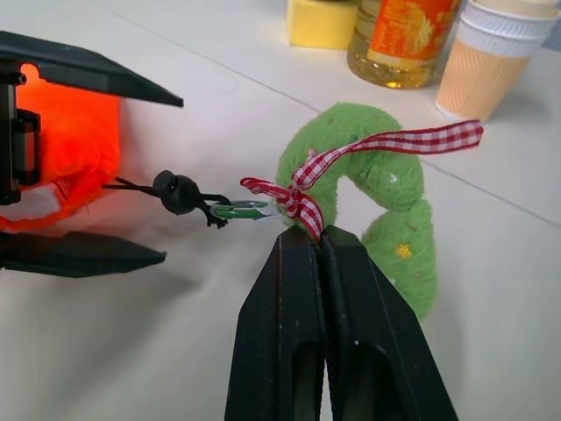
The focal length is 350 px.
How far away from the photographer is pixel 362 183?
116 mm

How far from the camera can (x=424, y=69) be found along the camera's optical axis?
367 millimetres

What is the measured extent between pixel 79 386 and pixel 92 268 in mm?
54

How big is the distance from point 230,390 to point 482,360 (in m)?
0.17

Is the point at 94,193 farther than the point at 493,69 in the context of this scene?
No

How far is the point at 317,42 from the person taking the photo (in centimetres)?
43.3

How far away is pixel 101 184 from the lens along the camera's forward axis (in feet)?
0.68

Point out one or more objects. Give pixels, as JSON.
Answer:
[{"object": "green tag", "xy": [239, 211]}]

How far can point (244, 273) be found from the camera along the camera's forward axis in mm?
201

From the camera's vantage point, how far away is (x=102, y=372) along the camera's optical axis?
15.9 centimetres

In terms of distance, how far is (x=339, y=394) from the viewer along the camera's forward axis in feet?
0.21

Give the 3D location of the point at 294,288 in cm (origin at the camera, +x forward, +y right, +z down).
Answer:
(6.7, 0.3, 1.5)

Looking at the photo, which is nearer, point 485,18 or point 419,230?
point 419,230

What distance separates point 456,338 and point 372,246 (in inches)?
4.27

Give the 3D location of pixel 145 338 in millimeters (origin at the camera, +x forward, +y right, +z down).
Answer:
(170, -65, 64)

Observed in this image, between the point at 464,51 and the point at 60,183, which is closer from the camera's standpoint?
the point at 60,183

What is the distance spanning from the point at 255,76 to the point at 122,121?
0.15 metres

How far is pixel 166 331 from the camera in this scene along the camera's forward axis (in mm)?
174
